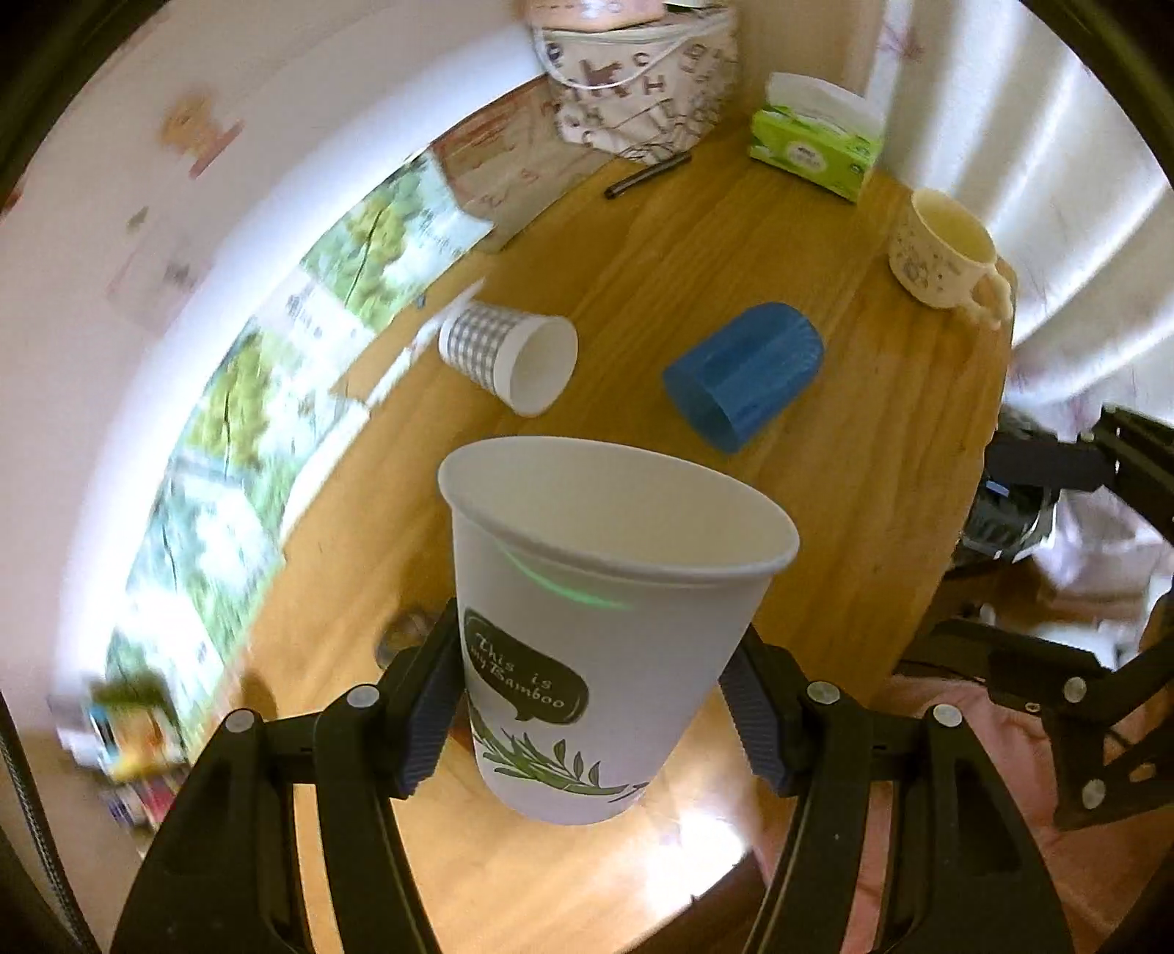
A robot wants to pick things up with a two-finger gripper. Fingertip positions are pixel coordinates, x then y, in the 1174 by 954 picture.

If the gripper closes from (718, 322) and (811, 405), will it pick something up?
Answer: Yes

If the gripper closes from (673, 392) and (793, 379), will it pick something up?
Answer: No

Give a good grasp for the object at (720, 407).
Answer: [[707, 329], [797, 418]]

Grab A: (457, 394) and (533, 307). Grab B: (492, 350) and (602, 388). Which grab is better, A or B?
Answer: A

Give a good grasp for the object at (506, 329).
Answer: [[464, 393], [528, 310]]

